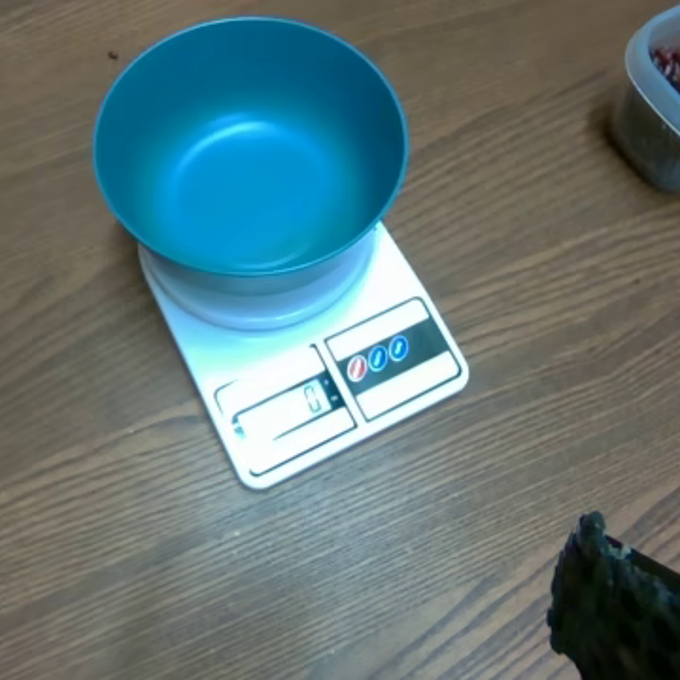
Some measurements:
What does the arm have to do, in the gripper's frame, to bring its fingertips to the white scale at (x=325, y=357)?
The gripper should go 30 mm right, 98 mm down and 254 mm forward.
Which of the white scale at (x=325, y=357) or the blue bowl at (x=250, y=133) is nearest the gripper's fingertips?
Closer one's the white scale.
